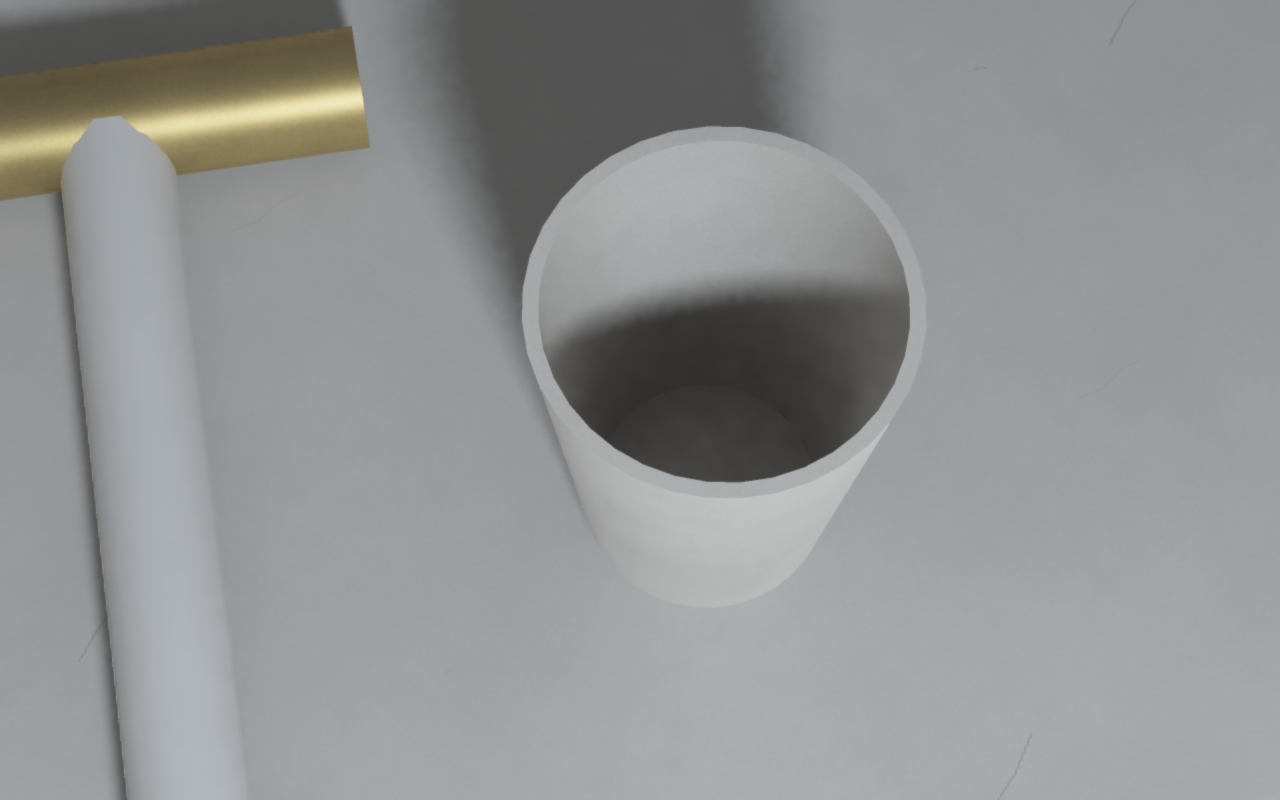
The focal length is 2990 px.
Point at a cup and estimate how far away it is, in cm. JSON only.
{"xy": [720, 352], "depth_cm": 63.3}
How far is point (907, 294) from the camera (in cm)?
55.2
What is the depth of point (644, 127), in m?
0.673
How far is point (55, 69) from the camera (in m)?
0.653
